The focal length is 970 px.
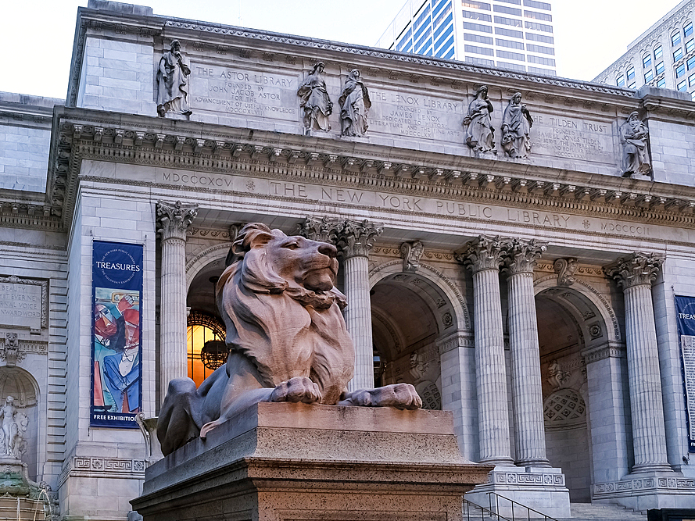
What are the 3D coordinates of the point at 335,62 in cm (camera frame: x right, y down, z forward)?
(-42, -715, 3481)

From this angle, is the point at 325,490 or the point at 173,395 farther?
the point at 173,395

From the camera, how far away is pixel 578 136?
125ft

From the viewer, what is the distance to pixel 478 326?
34681 millimetres

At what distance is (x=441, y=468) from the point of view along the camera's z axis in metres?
7.84

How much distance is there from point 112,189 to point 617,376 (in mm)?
20139

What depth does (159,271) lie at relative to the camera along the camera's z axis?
104 feet

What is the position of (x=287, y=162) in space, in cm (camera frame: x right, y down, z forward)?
(-202, -330, 3234)

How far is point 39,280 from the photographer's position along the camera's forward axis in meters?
34.0

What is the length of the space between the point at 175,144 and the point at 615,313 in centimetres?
1840

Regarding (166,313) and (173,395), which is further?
(166,313)

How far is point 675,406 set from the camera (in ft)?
117

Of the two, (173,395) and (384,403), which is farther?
(173,395)

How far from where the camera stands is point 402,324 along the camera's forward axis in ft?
133

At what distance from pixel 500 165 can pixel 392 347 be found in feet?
35.8

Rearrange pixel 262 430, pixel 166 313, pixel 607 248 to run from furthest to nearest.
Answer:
pixel 607 248 → pixel 166 313 → pixel 262 430

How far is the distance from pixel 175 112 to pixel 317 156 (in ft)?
16.2

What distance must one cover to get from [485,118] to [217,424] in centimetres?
2868

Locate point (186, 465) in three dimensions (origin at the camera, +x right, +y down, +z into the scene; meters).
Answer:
(-1.52, 1.94, 9.12)

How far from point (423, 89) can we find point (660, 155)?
406 inches

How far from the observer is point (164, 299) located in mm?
30466

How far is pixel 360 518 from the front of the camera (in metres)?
7.64

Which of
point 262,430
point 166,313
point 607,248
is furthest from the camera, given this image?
point 607,248
